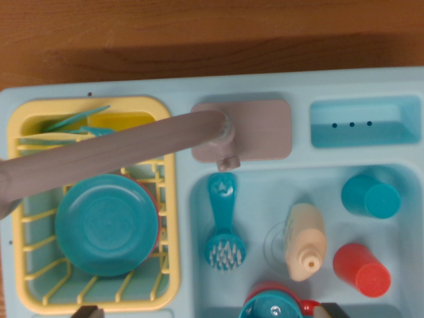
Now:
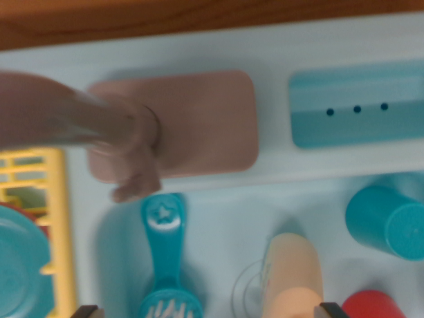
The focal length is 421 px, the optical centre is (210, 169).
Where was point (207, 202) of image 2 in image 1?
[251, 181]
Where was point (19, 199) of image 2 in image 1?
[128, 173]
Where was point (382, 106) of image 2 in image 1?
[368, 123]
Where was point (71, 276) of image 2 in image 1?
[176, 217]
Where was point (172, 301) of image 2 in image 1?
[228, 242]
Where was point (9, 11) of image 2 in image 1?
[117, 45]
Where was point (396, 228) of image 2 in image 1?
[372, 198]
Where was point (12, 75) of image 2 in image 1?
[215, 113]
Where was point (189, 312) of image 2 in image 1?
[238, 250]
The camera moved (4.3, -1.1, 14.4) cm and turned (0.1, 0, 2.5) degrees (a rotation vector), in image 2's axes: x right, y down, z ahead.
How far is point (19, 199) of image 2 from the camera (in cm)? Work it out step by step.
In image 1: (128, 173)
Lens distortion: small
With the camera's turn undone = (128, 173) rotated by (-0.1, 0, -2.5) degrees = (128, 177)
Shift in x = 128 - 19 = 109 px
Pixels from centre = 128 - 210 = -82 px
Depth = (focal length * move right - pixels from centre * move ahead) / shift = (421 * 4.3 - (-82) * 14.4) / 109 = (1810.3 - (-1180.8)) / 109 = 2991.1 / 109 = 27.4 cm
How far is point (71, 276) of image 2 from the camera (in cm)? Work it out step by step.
In image 1: (176, 217)
Lens distortion: small
With the camera's turn undone = (176, 217) rotated by (-0.1, 0, -2.5) degrees = (178, 219)
Shift in x = 178 - 71 = 107 px
Pixels from centre = 178 - 210 = -32 px
Depth = (focal length * move right - pixels from centre * move ahead) / shift = (421 * 4.3 - (-32) * 14.4) / 107 = (1810.3 - (-460.8)) / 107 = 2271.1 / 107 = 21.2 cm
